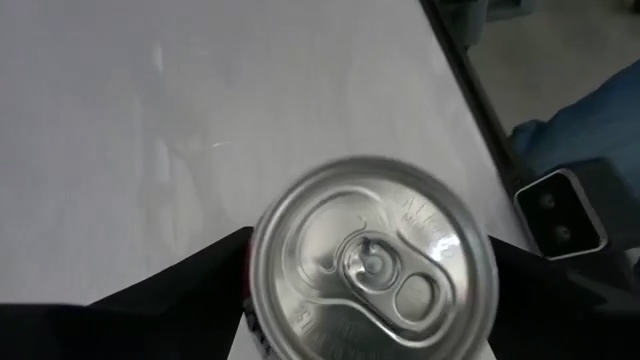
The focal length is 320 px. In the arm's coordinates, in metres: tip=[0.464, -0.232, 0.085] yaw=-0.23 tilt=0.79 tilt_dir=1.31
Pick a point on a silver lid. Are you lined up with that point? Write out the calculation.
Silver lid: pixel (371, 262)
Going straight down, the gripper lands at: (352, 239)
Error right in the picture ~ 0.000 m
Error up in the picture ~ -0.014 m
Picture right, in the arm's axes = (cos(yaw), sin(yaw)) = (cos(-0.23), sin(-0.23)) = (0.974, -0.228)
Picture up, in the arm's axes = (-sin(yaw), cos(yaw)) = (0.228, 0.974)
Move = error right * picture right + error up * picture up = 0.000 * (0.974, -0.228) + (-0.014) * (0.228, 0.974) = (-0.003, -0.014) m
New position = tip + move = (0.464, -0.232) + (-0.003, -0.014) = (0.461, -0.246) m
Length of the move = sqrt((-0.003)**2 + (-0.014)**2) = 0.014 m
Lined up (within 0.02 m)? 0.014 < 0.02, so yes
